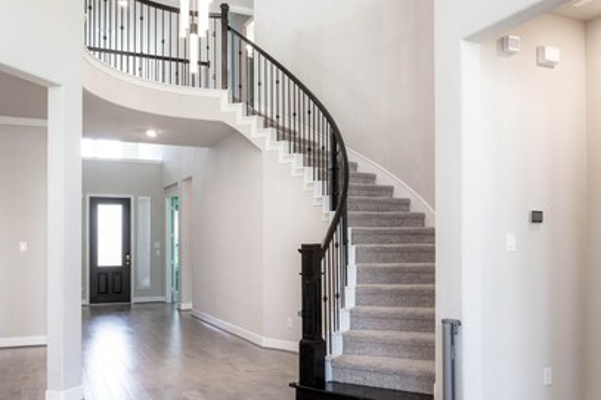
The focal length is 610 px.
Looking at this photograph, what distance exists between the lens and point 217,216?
8537mm

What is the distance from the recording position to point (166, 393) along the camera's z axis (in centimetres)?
500

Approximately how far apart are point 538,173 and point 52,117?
360 centimetres

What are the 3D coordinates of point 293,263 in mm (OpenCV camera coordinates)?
(-79, 709, 6794)

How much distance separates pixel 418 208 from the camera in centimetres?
649

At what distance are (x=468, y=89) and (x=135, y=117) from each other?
4.32 meters

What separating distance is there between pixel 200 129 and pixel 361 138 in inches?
78.5

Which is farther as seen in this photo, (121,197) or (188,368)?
(121,197)

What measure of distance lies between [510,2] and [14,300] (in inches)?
247

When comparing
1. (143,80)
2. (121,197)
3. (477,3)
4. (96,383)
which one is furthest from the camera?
(121,197)

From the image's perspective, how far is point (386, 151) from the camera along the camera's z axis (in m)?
6.93

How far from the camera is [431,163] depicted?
6286mm

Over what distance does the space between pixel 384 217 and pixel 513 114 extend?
241cm

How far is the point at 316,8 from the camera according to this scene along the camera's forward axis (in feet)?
25.9

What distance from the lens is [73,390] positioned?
4687 mm

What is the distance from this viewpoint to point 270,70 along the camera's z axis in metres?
8.05

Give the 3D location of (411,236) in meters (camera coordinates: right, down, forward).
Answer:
(1.08, 0.36, 5.88)

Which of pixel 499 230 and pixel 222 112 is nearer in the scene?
pixel 499 230

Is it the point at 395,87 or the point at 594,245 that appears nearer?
the point at 594,245

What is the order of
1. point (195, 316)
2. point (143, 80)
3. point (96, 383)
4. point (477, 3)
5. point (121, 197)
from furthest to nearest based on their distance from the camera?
point (121, 197) → point (195, 316) → point (143, 80) → point (96, 383) → point (477, 3)

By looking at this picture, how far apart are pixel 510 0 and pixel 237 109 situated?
14.0 feet

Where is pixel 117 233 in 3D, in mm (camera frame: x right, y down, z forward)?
(-3491, 649, 11725)

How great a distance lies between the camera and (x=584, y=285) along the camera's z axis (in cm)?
424
